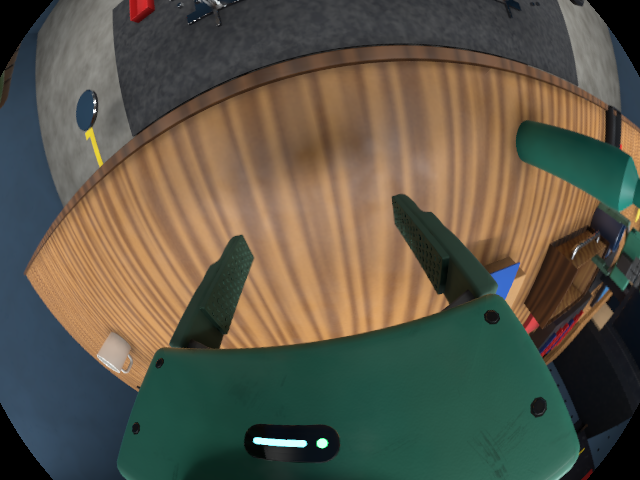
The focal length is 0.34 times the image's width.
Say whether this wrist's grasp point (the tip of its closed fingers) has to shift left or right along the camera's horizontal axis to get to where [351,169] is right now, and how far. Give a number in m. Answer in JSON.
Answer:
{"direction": "right", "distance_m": 0.032}

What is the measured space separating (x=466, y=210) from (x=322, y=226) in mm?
181

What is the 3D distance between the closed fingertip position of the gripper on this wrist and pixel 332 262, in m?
0.12

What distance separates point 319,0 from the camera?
64.7 cm

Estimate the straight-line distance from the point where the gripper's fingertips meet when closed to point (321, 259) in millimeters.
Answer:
116

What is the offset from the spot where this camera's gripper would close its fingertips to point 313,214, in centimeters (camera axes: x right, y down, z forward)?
(-0.5, -1.9, 8.1)

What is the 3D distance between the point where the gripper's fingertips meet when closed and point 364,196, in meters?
0.09

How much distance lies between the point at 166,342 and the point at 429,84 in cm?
66.1

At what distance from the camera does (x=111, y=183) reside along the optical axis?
19.1 centimetres

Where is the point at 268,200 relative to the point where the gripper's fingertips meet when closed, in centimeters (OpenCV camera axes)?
(-5.2, -3.3, 7.2)

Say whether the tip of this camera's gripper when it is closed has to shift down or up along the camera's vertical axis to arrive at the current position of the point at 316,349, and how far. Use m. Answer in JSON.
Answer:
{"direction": "down", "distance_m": 0.033}

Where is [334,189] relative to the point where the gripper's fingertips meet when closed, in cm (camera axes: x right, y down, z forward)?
(1.6, -4.3, 6.7)

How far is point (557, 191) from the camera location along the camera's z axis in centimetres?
20.1

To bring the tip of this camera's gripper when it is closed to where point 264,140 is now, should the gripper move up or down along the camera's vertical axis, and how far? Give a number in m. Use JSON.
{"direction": "up", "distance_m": 0.087}

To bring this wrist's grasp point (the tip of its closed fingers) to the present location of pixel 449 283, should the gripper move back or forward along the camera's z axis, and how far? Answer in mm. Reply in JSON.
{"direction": "back", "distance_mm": 68}

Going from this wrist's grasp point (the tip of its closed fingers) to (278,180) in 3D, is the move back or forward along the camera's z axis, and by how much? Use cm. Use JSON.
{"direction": "forward", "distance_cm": 6.1}

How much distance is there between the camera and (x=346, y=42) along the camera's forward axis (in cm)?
80.2

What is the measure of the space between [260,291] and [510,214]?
1.243 feet

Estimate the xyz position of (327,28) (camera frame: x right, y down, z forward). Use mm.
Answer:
(40, -1121, 754)

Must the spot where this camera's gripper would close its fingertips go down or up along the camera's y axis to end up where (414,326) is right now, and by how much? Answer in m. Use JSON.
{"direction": "down", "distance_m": 0.027}
